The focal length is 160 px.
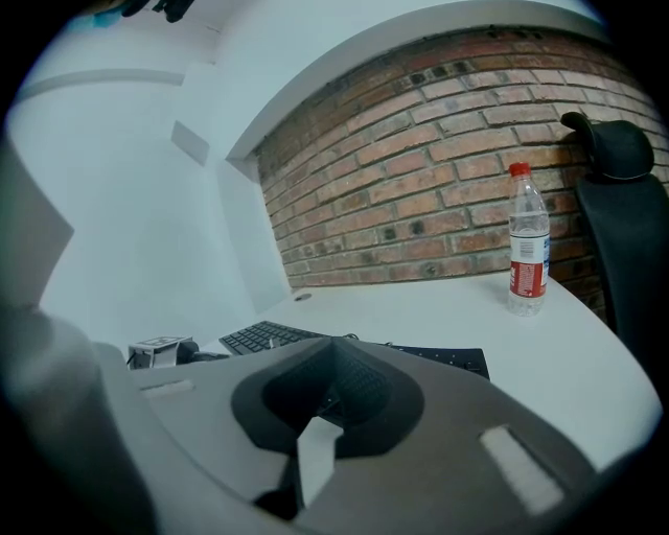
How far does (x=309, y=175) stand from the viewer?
53.2 centimetres

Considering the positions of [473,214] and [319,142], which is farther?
[319,142]

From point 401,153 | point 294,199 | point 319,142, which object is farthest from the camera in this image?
point 294,199

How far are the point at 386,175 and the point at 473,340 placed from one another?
0.432m

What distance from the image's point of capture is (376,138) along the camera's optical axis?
0.378m

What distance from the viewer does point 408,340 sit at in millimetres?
235

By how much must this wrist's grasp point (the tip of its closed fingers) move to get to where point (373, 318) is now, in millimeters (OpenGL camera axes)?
(92, -65, -227)

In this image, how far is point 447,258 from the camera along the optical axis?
1.224 ft

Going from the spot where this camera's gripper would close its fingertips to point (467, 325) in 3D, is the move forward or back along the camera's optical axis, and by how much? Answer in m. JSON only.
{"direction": "forward", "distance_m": 0.102}

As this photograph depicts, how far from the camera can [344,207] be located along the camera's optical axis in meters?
0.497

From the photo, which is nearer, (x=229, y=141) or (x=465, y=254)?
(x=465, y=254)

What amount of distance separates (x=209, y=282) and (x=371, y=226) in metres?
0.673

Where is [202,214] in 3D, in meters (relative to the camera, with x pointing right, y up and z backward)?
(-0.572, 0.216, -0.547)

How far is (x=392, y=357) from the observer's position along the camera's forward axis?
0.077 m

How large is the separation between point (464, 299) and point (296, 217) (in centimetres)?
61.4

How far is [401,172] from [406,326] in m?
0.384

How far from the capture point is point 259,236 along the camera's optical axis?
2.258 ft

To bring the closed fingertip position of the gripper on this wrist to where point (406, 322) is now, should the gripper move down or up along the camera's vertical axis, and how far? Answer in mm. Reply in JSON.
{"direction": "down", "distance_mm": 59}

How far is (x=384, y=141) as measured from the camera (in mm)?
372

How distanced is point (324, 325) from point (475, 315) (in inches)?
12.36

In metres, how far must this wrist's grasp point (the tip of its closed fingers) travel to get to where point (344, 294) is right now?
0.407

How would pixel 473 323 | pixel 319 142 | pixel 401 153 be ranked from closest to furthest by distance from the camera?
pixel 473 323 → pixel 401 153 → pixel 319 142

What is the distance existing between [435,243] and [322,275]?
416mm

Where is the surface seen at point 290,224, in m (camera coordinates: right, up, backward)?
(-0.193, 0.175, -0.653)

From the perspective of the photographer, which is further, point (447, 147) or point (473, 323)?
point (447, 147)

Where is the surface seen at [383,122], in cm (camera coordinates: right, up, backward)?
(13.8, 40.9, -35.3)

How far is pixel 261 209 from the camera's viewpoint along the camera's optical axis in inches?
27.61
